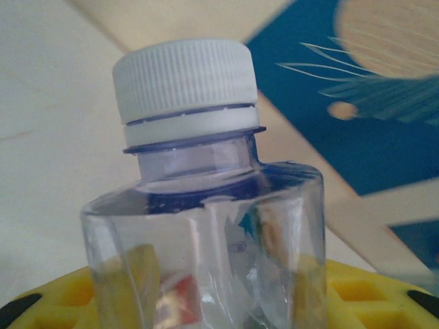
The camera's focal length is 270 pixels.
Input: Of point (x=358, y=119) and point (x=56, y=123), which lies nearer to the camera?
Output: point (x=56, y=123)
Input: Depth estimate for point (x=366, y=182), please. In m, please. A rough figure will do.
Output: 0.55
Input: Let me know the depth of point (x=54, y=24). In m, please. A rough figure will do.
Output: 0.40
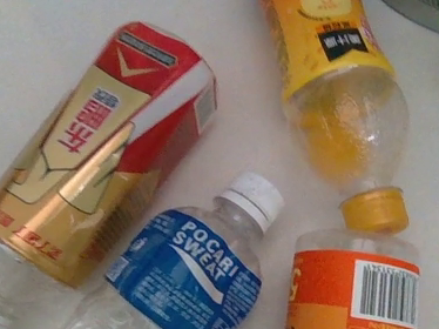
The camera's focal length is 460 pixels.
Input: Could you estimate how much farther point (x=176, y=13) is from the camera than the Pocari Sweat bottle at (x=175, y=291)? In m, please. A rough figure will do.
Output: 0.15
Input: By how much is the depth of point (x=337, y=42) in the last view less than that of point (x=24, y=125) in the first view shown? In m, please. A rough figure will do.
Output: 0.08
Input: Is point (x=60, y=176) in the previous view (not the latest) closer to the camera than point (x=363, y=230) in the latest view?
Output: nope
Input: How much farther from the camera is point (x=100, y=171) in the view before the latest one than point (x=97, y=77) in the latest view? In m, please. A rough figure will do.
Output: 0.13
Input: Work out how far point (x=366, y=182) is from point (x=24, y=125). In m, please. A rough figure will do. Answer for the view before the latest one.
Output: 0.59
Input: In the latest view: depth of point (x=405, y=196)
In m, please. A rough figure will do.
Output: 0.27
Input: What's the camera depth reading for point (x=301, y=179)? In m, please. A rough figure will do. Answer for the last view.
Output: 0.28
